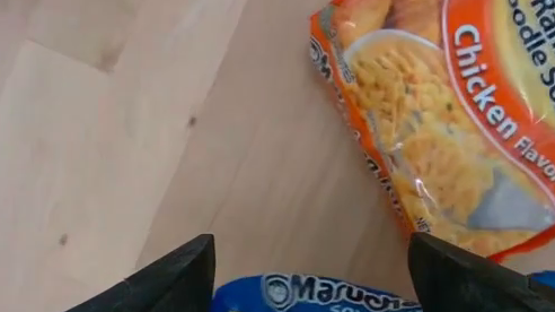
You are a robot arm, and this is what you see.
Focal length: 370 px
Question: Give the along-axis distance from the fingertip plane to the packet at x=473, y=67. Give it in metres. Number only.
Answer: 0.047

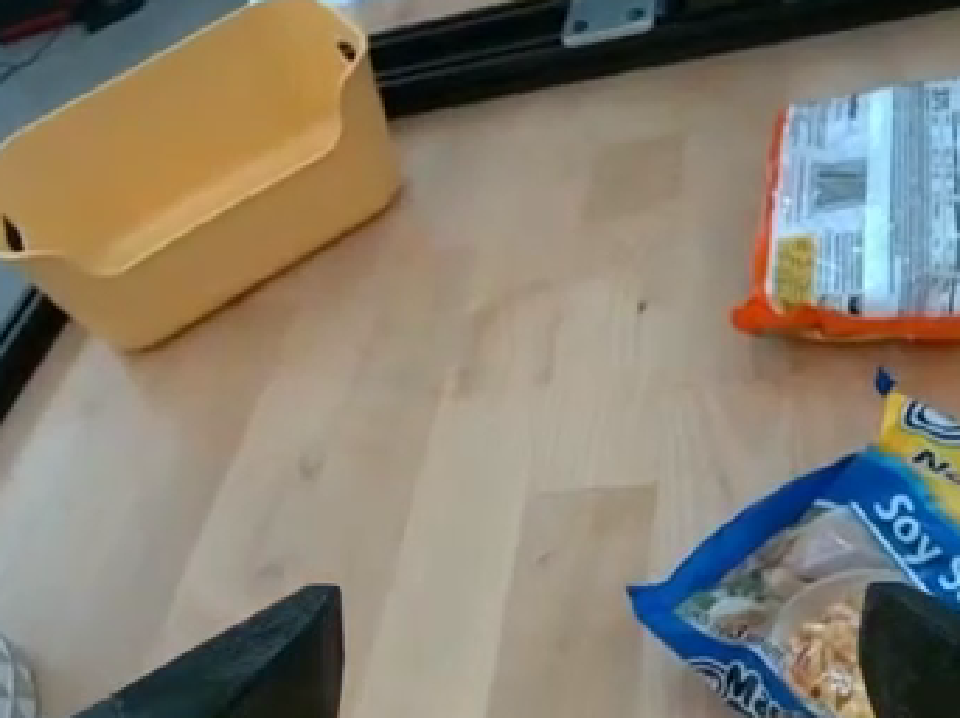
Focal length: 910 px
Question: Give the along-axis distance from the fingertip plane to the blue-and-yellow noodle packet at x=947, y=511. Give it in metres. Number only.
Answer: 0.108

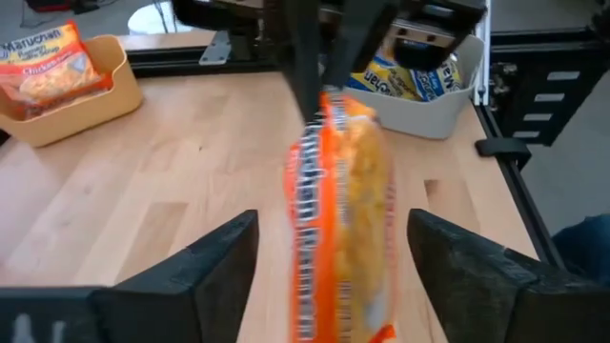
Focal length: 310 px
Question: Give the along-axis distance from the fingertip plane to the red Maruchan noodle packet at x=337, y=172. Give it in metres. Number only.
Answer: 0.014

